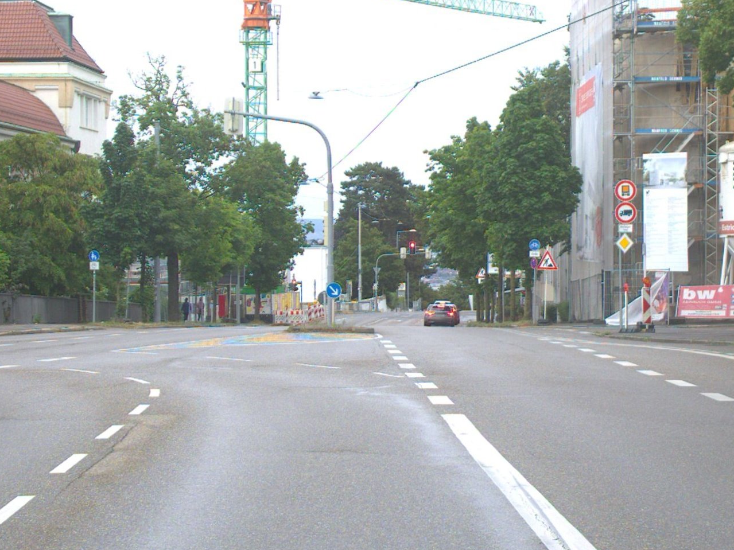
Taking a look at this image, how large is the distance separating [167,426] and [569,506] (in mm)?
7051

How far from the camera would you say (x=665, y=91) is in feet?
254

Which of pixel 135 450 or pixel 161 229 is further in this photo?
pixel 161 229

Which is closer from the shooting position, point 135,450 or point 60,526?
point 60,526

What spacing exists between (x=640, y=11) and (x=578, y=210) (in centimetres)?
820

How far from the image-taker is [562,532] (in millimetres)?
11617

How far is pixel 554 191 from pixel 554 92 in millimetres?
4211

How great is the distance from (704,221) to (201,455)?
57318 millimetres

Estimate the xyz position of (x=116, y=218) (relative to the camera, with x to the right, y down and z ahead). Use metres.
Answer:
(-9.90, -2.24, 77.76)

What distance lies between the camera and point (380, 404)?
22.4 metres

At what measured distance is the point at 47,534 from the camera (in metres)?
11.2

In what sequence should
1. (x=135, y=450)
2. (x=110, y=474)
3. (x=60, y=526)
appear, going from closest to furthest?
1. (x=60, y=526)
2. (x=110, y=474)
3. (x=135, y=450)

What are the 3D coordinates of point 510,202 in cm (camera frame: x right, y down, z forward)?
(565, -283, 7758)

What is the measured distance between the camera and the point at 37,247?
79.3m

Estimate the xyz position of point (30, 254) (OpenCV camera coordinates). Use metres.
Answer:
(-13.46, -0.83, 78.71)

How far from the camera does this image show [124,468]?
1480cm

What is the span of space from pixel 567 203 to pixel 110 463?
61603mm

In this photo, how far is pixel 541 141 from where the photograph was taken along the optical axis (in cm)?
7589

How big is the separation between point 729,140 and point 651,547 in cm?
6504

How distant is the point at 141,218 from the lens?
77595mm

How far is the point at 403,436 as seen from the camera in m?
18.0

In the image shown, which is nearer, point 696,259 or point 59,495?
point 59,495

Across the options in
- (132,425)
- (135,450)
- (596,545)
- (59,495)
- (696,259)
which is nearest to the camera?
(596,545)
